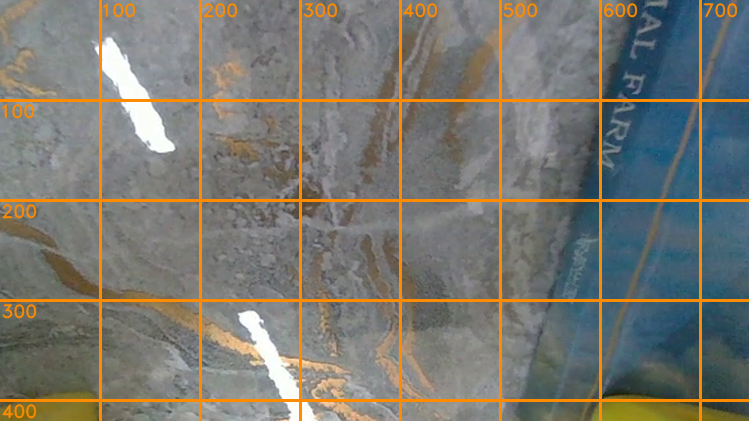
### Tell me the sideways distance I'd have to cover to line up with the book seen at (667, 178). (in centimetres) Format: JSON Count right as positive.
{"right_cm": 4.5}

